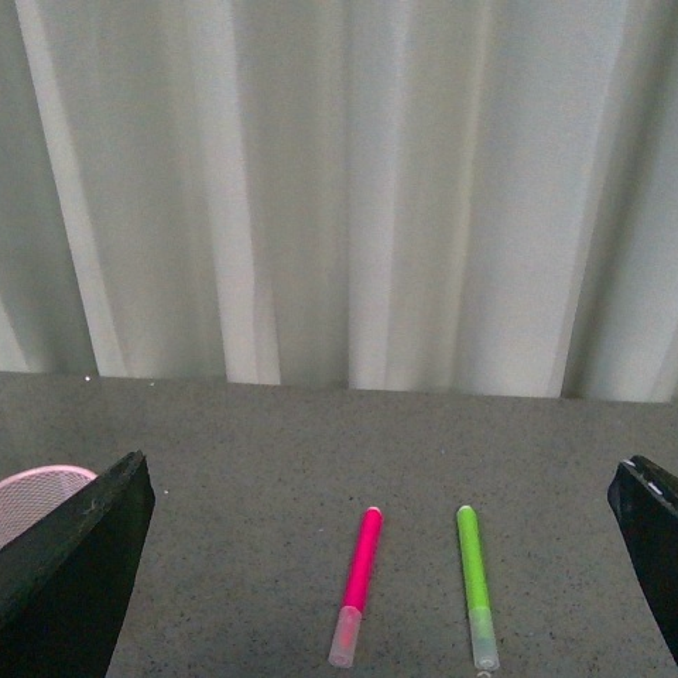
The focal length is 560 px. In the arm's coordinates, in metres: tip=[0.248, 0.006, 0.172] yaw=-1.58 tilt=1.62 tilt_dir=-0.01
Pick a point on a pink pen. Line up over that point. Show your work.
Pink pen: pixel (372, 521)
Going straight down, the gripper lands: below the picture
Offset right in the picture: about 0.022 m
Offset up in the picture: about 0.259 m
Picture right, in the arm's axes = (cos(yaw), sin(yaw)) = (cos(-1.58), sin(-1.58)) = (-0.009, -1.000)
Picture up, in the arm's axes = (-sin(yaw), cos(yaw)) = (1.000, -0.009)
Move = offset right * picture right + offset up * picture up = 0.022 * (-0.009, -1.000) + 0.259 * (1.000, -0.009) = (0.259, -0.024) m
New position = tip + move = (0.248, 0.006) + (0.259, -0.024) = (0.507, -0.018) m
Length of the move = sqrt(0.259^2 + (-0.024)^2) = 0.260 m
Lined up to begin with (within 0.02 m)? 0.260 >= 0.02, so no
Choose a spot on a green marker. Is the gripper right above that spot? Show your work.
Green marker: pixel (469, 533)
Going straight down, the gripper lands: below the picture
Offset right in the picture: about 0.098 m
Offset up in the picture: about 0.247 m
Picture right, in the arm's axes = (cos(yaw), sin(yaw)) = (cos(-1.58), sin(-1.58)) = (-0.009, -1.000)
Picture up, in the arm's axes = (-sin(yaw), cos(yaw)) = (1.000, -0.009)
Move = offset right * picture right + offset up * picture up = 0.098 * (-0.009, -1.000) + 0.247 * (1.000, -0.009) = (0.246, -0.100) m
New position = tip + move = (0.248, 0.006) + (0.246, -0.100) = (0.494, -0.094) m
Length of the move = sqrt(0.246^2 + (-0.100)^2) = 0.266 m
Lined up (within 0.02 m)? 0.266 >= 0.02, so no
